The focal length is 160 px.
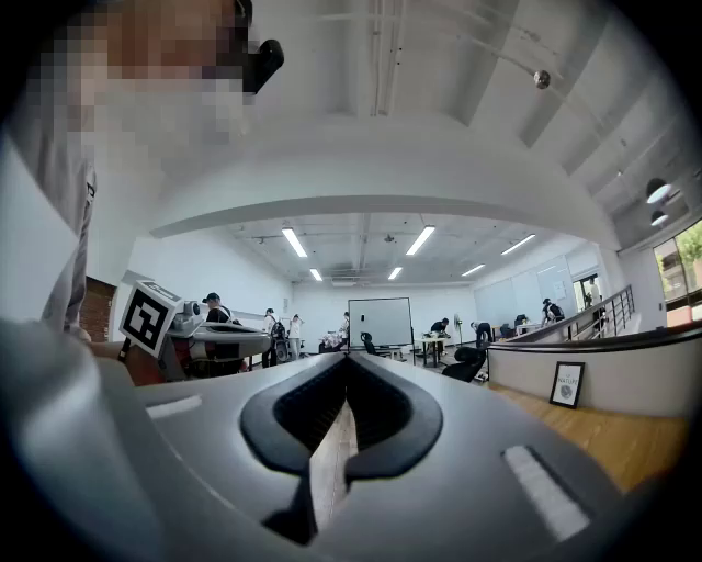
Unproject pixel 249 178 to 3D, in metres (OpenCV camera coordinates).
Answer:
(-0.937, -0.902, 1.254)

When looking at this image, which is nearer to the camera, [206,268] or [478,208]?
[478,208]

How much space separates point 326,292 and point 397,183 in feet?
16.844

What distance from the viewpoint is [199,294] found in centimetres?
239.4

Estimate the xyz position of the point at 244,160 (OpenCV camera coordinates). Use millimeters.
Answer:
(-1102, -1187, 1319)

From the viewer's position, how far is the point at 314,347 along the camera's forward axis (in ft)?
17.735

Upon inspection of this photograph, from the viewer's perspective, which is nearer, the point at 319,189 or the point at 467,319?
the point at 319,189

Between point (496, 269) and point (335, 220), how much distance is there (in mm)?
6184

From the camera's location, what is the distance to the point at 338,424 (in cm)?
167.1

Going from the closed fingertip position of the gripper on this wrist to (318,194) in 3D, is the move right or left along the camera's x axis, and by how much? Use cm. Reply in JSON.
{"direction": "left", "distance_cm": 24.5}

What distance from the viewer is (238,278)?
11.772 feet

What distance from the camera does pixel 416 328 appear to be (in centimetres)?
566.3

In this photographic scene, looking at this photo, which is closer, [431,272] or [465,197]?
[465,197]

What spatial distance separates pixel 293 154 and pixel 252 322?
4234 mm

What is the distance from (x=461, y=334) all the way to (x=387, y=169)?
6.675m

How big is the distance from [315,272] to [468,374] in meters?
4.811

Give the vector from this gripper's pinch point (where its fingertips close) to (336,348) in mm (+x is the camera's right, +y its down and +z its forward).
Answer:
(-277, 1313, 2857)

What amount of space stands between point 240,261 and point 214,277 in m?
0.953

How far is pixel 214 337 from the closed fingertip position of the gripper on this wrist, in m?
0.170

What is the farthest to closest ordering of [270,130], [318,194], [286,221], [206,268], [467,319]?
1. [467,319]
2. [286,221]
3. [206,268]
4. [270,130]
5. [318,194]

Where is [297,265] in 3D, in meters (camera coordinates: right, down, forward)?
(-1.847, -0.383, 5.552)

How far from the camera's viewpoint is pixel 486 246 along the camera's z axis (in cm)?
494.6

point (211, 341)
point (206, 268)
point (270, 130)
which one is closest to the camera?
point (211, 341)

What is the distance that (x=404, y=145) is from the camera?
1366mm

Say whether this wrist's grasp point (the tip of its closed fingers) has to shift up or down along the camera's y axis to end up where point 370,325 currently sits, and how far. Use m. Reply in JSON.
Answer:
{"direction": "down", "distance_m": 0.902}

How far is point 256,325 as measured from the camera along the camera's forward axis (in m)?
4.194

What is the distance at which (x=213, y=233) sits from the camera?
9.033 ft
